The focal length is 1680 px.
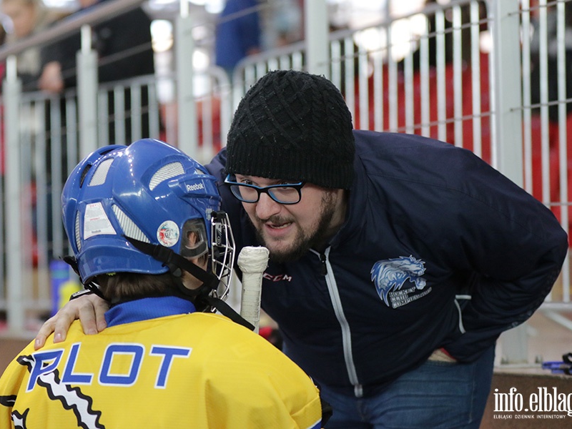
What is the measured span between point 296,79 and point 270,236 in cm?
43

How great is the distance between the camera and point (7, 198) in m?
10.5

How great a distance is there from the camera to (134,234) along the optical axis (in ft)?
12.3

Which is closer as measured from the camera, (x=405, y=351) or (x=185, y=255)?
(x=185, y=255)

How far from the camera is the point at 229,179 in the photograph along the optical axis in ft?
15.4

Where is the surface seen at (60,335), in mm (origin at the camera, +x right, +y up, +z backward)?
(-523, -281, -3898)

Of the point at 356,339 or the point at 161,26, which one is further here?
the point at 161,26

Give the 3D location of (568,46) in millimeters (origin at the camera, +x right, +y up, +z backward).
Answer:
(1131, 672, -6742)

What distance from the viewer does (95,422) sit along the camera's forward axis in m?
3.54

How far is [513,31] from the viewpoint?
609cm

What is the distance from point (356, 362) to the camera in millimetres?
5016

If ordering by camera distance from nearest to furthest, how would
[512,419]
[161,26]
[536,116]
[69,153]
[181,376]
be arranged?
[181,376], [512,419], [536,116], [69,153], [161,26]

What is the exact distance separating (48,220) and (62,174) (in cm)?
31

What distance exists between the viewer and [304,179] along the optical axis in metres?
4.42

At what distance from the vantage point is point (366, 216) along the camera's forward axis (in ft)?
15.5

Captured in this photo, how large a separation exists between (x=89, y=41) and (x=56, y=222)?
1.24m

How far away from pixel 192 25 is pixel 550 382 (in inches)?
138

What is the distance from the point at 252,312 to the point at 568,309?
2.64 metres

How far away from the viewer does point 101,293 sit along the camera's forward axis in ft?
13.2

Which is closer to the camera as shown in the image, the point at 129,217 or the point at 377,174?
the point at 129,217

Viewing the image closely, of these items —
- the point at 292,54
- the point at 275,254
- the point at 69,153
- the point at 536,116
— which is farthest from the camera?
the point at 69,153

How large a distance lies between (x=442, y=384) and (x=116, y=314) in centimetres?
159

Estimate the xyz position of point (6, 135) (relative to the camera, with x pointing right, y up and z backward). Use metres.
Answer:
(-1.76, 0.50, -10.56)
